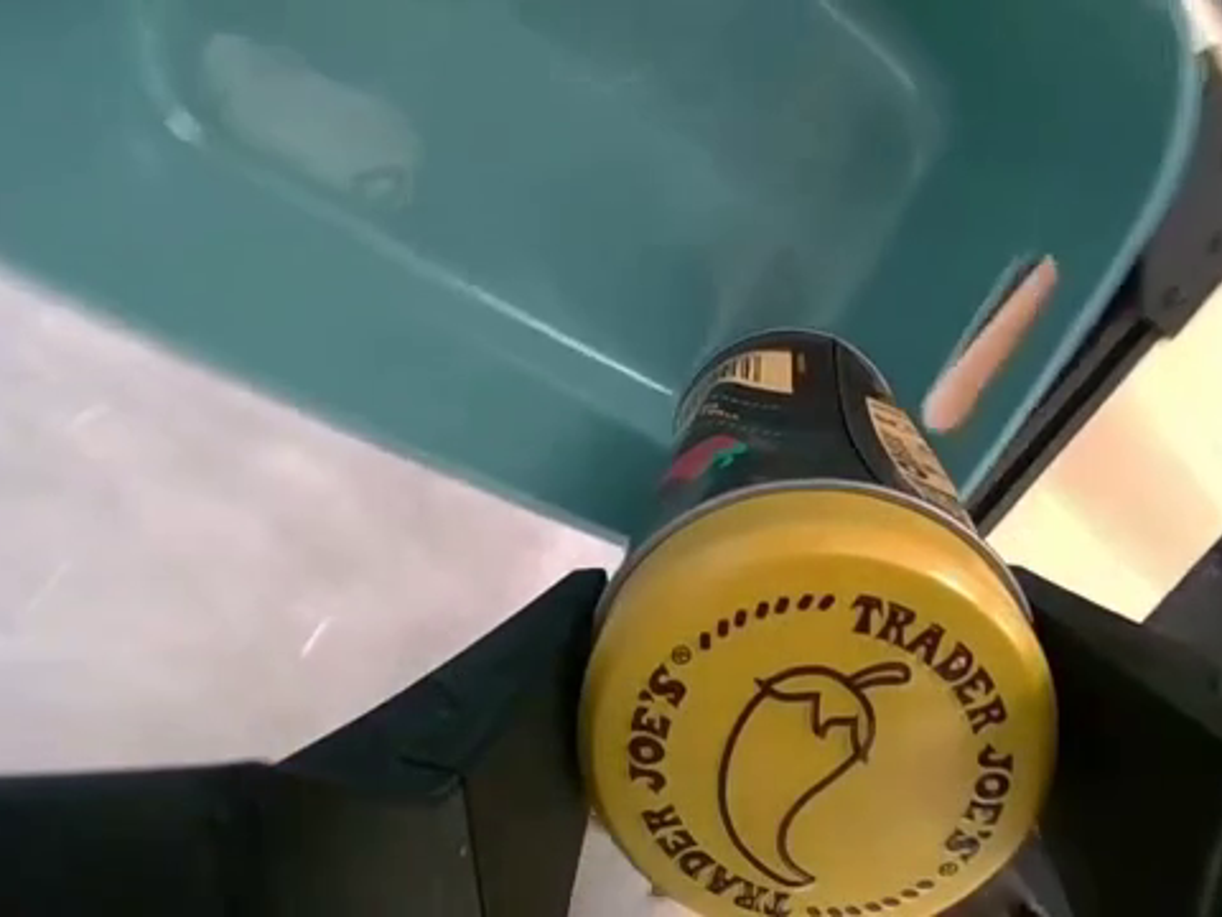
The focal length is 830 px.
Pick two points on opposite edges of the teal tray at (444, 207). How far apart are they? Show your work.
True span: about 20.4 cm
Opposite edges: (14, 266), (1123, 266)
Apparent span = 1123 - 14 = 1109 px
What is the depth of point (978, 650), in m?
0.077
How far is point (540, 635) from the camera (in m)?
0.083
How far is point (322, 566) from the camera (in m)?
0.237
